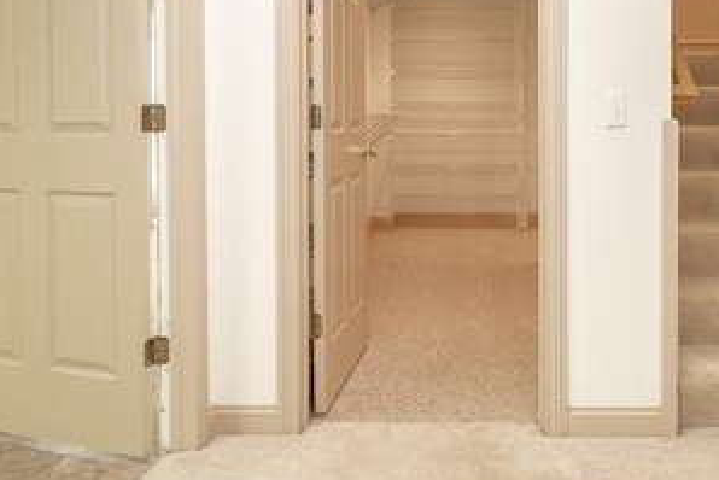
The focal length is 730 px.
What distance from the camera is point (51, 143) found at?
8.73 ft

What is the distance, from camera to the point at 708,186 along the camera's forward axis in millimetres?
3168

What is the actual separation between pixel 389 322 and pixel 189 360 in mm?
1721

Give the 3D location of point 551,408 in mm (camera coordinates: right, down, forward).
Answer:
(688, 588, 2628)

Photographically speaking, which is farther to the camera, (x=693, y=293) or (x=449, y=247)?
(x=449, y=247)

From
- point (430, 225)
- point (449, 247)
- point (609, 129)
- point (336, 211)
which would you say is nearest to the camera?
point (609, 129)

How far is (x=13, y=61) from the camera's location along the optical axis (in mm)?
2693

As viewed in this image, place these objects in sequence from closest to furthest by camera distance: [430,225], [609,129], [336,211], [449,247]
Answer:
1. [609,129]
2. [336,211]
3. [449,247]
4. [430,225]

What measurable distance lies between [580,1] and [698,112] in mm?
1677

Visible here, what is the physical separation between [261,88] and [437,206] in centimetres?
531

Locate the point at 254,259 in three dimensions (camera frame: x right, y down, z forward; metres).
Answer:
(-0.36, 0.06, 2.73)

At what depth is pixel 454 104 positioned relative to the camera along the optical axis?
25.0 ft

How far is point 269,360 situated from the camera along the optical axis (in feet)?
9.09

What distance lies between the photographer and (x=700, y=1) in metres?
4.96

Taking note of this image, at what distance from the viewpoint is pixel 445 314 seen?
432 cm

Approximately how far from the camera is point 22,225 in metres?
2.77

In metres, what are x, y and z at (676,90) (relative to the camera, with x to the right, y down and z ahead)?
(1.24, -0.58, 2.68)

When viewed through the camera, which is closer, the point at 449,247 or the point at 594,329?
the point at 594,329

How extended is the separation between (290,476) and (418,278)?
2.91 meters

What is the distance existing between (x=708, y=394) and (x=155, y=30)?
7.59 feet

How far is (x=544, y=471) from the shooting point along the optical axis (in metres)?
2.41

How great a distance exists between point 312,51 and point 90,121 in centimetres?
81

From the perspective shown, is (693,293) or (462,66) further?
(462,66)
